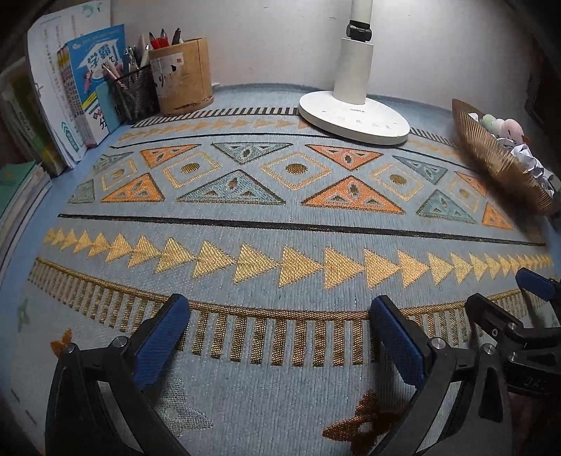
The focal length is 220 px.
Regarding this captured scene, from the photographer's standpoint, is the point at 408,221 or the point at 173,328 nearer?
the point at 173,328

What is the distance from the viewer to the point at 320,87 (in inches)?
11.97

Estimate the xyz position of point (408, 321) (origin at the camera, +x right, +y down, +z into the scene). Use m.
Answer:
(0.058, 0.039, 0.077)

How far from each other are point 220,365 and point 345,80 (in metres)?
0.34

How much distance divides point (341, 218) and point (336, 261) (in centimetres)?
3.6

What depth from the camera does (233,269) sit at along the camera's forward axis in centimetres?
12.5

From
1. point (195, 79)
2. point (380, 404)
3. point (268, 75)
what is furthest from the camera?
point (268, 75)

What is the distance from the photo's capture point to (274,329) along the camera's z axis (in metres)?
0.10

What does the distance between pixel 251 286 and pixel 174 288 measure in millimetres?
48

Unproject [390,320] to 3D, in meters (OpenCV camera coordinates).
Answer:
(0.052, 0.040, 0.085)

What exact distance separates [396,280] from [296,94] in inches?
12.62

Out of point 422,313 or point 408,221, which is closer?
point 422,313

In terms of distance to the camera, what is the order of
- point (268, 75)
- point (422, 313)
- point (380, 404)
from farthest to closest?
point (268, 75) > point (422, 313) > point (380, 404)

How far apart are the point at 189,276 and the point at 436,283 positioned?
163 mm

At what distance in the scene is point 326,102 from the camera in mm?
250

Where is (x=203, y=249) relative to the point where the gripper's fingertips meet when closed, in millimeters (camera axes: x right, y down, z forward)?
(-48, -25, 3)

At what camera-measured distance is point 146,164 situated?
19.5 centimetres

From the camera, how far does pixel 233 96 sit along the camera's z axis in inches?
11.92

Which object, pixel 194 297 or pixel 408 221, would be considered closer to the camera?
pixel 194 297

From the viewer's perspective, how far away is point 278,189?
166 millimetres

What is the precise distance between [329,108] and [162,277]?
0.26 meters

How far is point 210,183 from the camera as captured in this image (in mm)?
171

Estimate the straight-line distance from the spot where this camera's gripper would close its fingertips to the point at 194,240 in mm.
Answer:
65

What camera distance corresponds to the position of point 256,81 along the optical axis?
0.30 m

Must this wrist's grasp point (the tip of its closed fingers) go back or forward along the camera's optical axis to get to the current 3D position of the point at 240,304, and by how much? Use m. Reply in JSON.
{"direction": "back", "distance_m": 0.018}

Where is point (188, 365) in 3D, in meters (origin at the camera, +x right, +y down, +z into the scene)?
(-0.047, 0.069, 0.090)

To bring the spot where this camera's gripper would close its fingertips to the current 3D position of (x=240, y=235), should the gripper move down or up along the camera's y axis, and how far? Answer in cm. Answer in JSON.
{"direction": "up", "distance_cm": 3.4}
